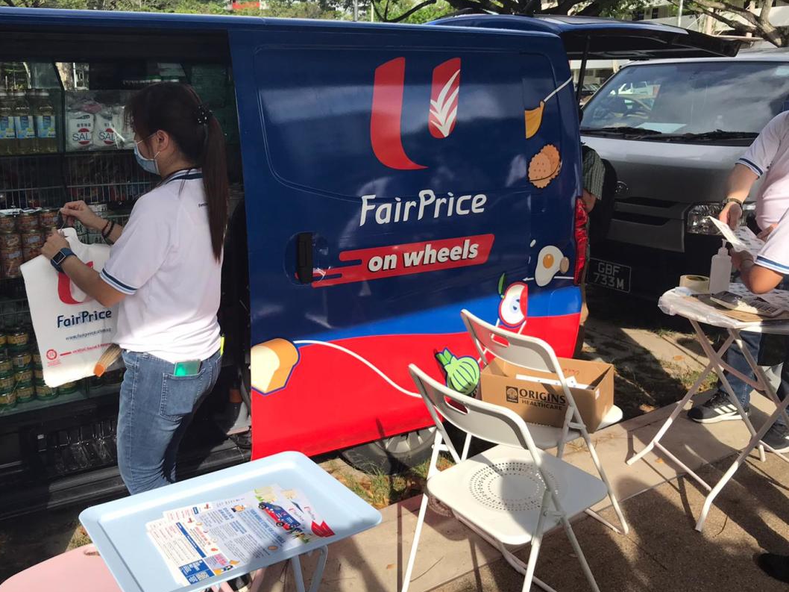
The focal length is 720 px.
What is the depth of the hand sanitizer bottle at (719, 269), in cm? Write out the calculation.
Opposite edges: (724, 244), (718, 293)
Physical size ≈ 20.7 cm
Apparent size = sqrt((724 - 718)^2 + (293 - 244)^2) = 49 px
Depth = focal length * physical size / apparent size = 720 * 20.7 / 49 = 304.2 cm
